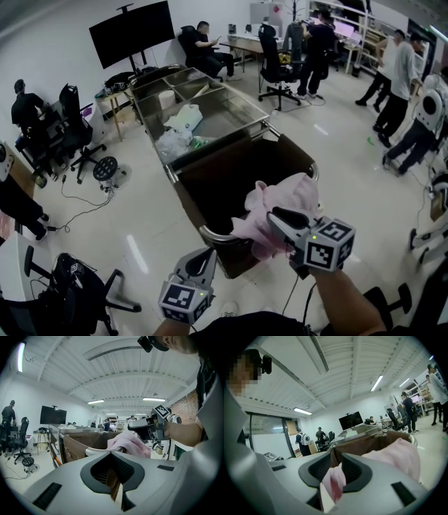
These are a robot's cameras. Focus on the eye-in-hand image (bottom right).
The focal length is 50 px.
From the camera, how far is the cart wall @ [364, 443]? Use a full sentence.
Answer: The camera sees the cart wall @ [364, 443] at a depth of 33 centimetres.
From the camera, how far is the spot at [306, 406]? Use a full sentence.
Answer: The camera sees the spot at [306, 406] at a depth of 274 centimetres.
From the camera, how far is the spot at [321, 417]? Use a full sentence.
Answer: The camera sees the spot at [321, 417] at a depth of 362 centimetres.
